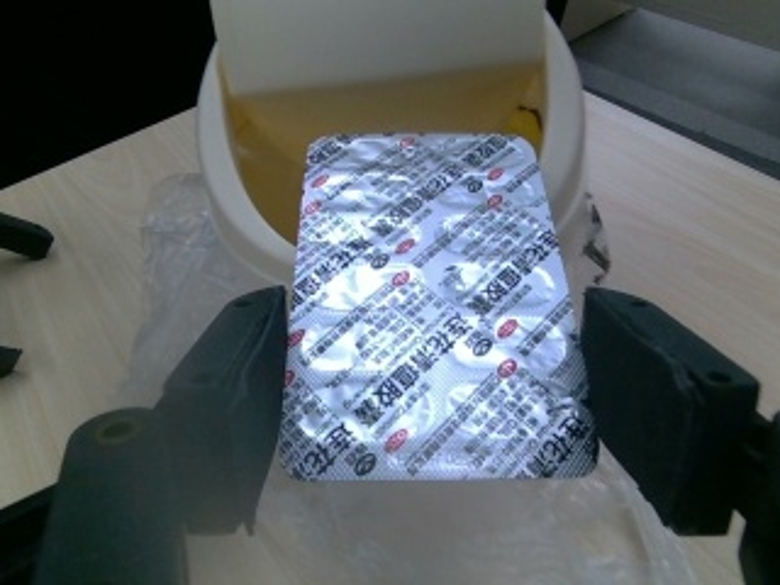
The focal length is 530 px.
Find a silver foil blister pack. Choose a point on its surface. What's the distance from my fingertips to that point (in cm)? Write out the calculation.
Where the fingertips would meet: at (428, 322), depth ≈ 11.2 cm
Silver foil blister pack: at (435, 391), depth ≈ 8.5 cm
Forward = object depth - fingertip depth = 8.5 - 11.2 = -2.7 cm
Right of the fingertips ≈ -0.1 cm
Down from the fingertips ≈ 0.9 cm
Total distance = sqrt(forward^2 + right^2 + down^2) = sqrt((-2.7)^2 + (-0.1)^2 + 0.9^2) = 2.8 cm
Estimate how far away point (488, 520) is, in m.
0.226
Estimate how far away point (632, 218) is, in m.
0.348
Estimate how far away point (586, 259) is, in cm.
19.6
